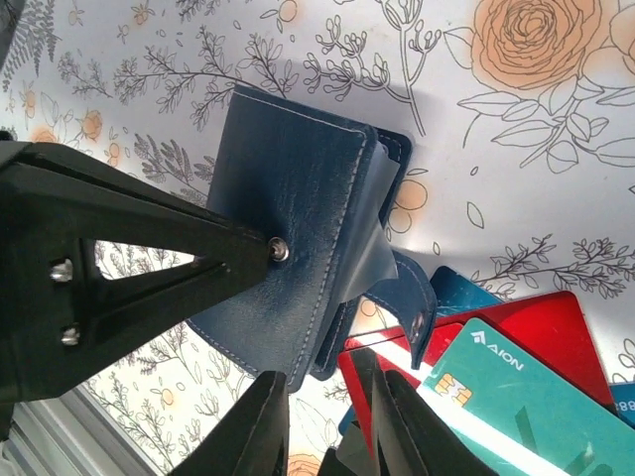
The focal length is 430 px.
**Question:** If you kept only the pixel columns with index above width / 2, would the red card located at 540,321 still be visible?
**Answer:** yes

**Question:** If the gripper slid straight sideways into the red card located at 540,321, which side of the red card located at 540,321, as the camera sees it, would take the hit, right or left?
**Answer:** left

**Question:** Which direction, left or right, do you sweep the teal card located at 525,420 to get it closer to the gripper, as the camera sees it?
**Answer:** left

